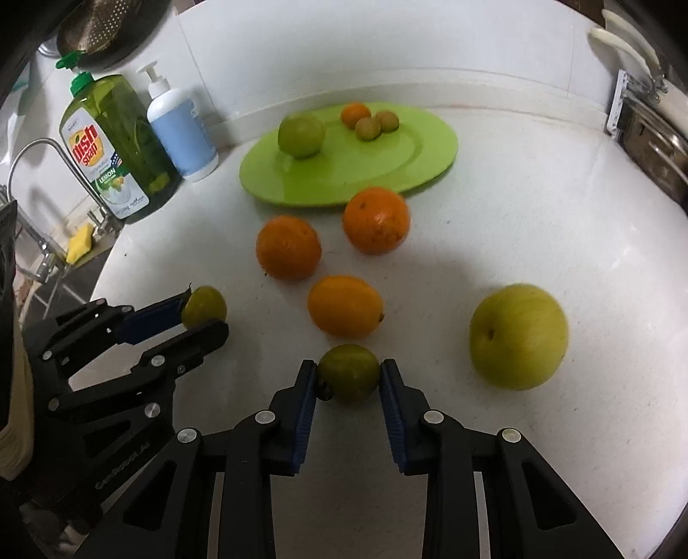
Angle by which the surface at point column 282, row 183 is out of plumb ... 68°
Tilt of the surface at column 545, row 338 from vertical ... 67°
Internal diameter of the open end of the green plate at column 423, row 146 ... 20 centimetres
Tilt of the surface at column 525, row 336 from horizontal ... 27°
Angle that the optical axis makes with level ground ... 54°
